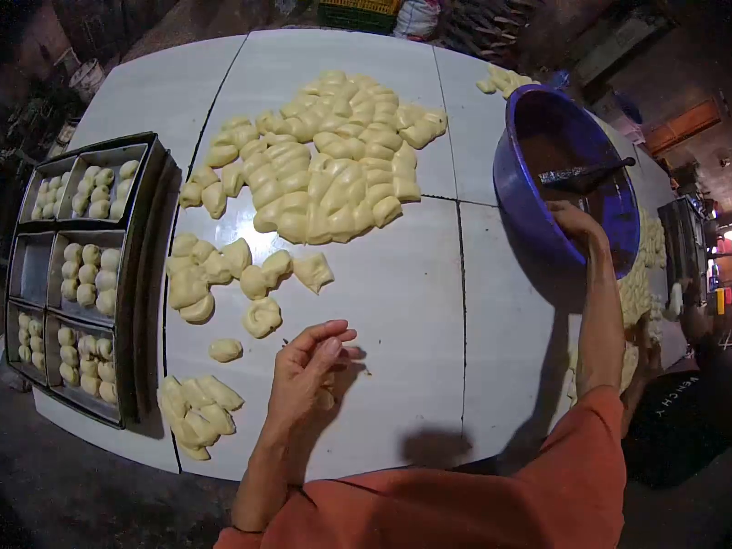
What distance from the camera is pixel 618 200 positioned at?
17.89 inches

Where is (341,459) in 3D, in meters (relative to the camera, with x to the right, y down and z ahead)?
(-0.043, 0.293, 0.374)

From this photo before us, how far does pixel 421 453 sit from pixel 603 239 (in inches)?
17.78

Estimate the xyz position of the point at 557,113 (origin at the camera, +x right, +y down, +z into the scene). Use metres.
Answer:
(0.484, -0.418, 0.507)

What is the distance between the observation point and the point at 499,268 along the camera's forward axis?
0.47 metres

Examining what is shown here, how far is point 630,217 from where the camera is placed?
424mm

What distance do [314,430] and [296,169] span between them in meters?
0.41

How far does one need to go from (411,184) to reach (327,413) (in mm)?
395

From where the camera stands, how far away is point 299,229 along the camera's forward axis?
16.36 inches

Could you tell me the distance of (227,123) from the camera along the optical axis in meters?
0.43

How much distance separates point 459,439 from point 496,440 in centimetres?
8.3

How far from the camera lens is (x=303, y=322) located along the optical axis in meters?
0.48

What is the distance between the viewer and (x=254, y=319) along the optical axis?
1.254ft

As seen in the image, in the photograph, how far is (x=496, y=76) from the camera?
571 millimetres

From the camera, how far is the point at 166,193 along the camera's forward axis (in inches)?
14.54

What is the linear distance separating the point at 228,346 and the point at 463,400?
386 mm

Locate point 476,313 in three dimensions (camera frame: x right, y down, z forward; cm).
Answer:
(18.8, 6.7, 45.1)

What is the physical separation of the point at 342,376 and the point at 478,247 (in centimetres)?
32.2
